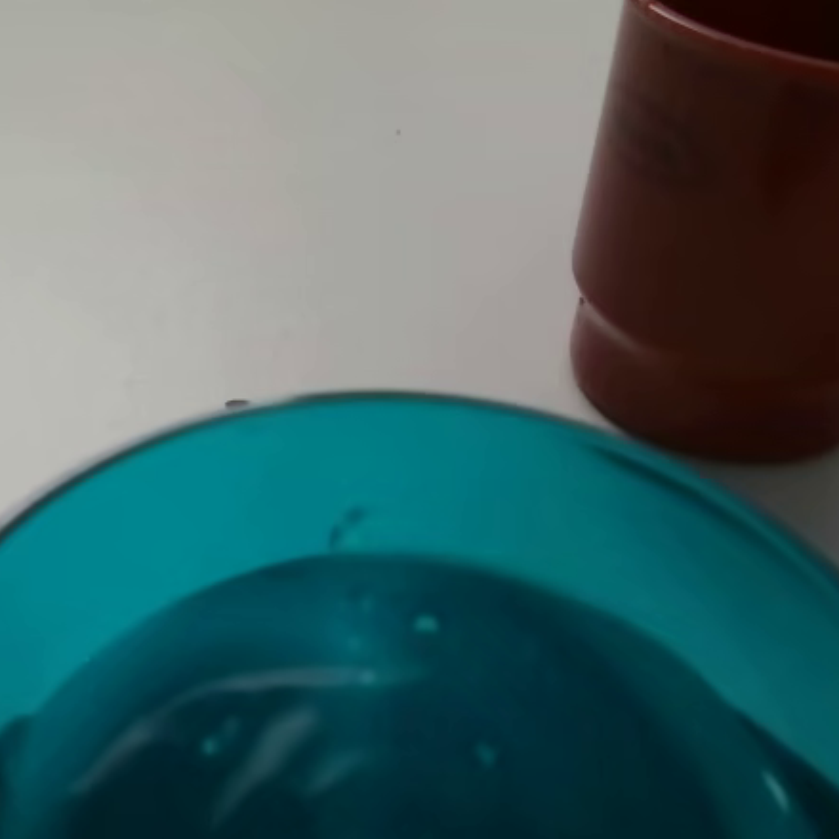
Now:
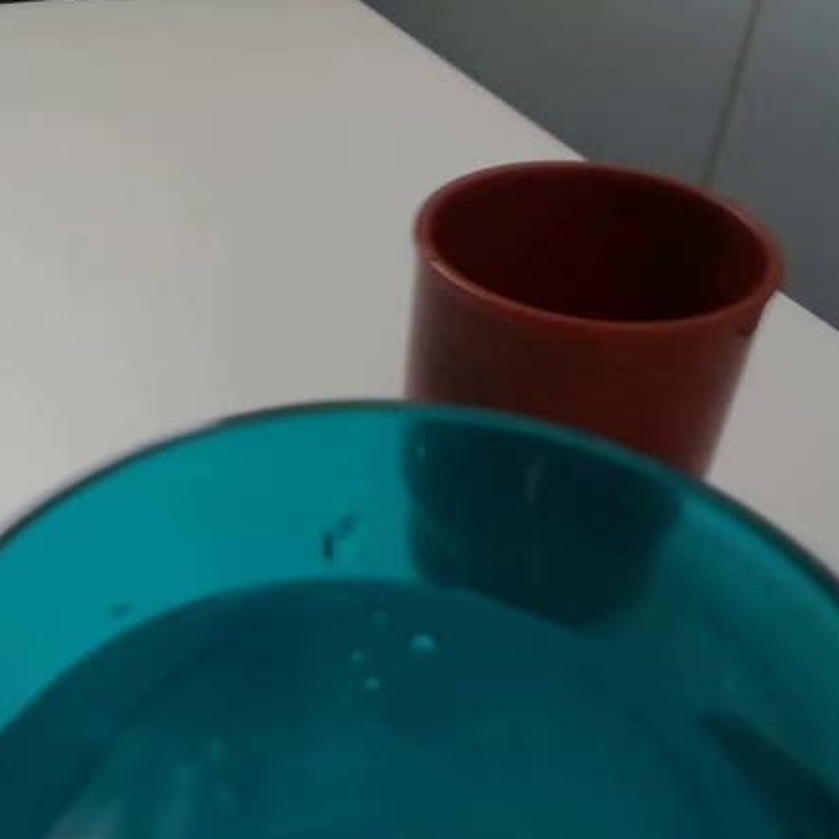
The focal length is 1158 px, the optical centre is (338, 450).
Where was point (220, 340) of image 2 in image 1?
[364, 168]
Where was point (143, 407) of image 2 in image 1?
[281, 223]
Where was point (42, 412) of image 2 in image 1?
[173, 219]
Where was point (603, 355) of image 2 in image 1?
out of view
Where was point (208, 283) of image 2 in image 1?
[352, 116]
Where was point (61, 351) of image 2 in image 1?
[195, 166]
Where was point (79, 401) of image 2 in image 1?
[212, 212]
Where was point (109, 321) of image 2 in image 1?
[246, 142]
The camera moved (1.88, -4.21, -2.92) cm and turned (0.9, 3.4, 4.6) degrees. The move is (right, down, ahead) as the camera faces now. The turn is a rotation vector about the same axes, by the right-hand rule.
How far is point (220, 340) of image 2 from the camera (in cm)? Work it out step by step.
Same point in image 1: (364, 168)
Lens distortion: small
Corrected for the turn = (364, 168) rotated by (-0.9, -3.4, -4.6) degrees = (273, 188)
Shift in y = 188 - 340 = -152 px
Pixels from centre = 188 - 450 = -262 px
Depth = (focal length × move down - pixels from centre × move ahead) / shift = (1158 × (-4.21) - (-262) × (-2.92)) / (-152) = (-4875.18 - 765.04) / (-152) = -5640.22 / (-152) = 37.1 cm
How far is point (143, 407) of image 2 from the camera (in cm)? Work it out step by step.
Same point in image 1: (281, 223)
Lens distortion: small
Corrected for the turn = (281, 223) rotated by (-0.9, -3.4, -4.6) degrees = (195, 249)
Shift in y = 249 - 407 = -158 px
Pixels from centre = 249 - 450 = -201 px
Depth = (focal length × move down - pixels from centre × move ahead) / shift = (1158 × (-4.21) - (-201) × (-2.92)) / (-158) = (-4875.18 - 586.92) / (-158) = -5462.1 / (-158) = 34.6 cm
